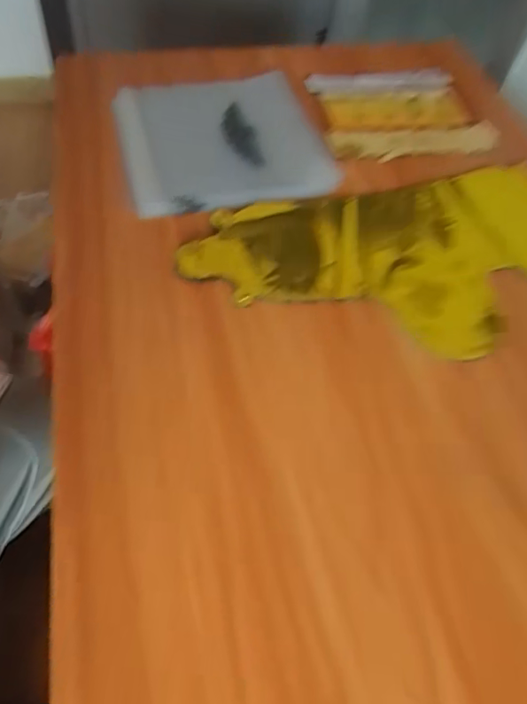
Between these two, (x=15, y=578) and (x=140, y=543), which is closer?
(x=140, y=543)

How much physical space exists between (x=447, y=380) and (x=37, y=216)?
107.4 cm

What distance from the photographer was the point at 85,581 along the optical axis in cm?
33.6

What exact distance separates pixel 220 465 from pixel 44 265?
983 mm

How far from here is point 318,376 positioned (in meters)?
0.405

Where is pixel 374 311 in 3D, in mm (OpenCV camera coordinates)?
(87, -34, 425)

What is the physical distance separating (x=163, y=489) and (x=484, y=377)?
250mm

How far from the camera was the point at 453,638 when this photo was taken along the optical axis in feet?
1.115

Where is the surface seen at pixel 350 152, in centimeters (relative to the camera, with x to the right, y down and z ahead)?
(9.5, -22.1, 56.3)

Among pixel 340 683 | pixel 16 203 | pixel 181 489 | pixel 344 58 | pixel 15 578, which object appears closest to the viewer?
pixel 340 683

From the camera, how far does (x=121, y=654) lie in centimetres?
31.6

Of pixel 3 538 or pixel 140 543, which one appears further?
pixel 3 538

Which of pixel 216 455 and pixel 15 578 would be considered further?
pixel 15 578

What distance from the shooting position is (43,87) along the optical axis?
1.494m

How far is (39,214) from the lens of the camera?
1179 millimetres

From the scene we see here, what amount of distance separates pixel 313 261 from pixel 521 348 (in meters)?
0.193

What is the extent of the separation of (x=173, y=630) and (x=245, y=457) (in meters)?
0.110

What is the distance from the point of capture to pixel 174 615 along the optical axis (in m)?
0.329

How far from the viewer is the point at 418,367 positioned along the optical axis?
406 mm

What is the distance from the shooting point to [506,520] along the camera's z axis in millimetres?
369

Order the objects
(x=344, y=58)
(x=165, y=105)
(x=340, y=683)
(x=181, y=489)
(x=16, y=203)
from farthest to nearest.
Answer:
1. (x=16, y=203)
2. (x=344, y=58)
3. (x=165, y=105)
4. (x=181, y=489)
5. (x=340, y=683)

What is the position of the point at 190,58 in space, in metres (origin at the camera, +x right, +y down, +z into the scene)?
(-0.095, -0.386, 0.643)

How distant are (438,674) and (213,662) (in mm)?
127
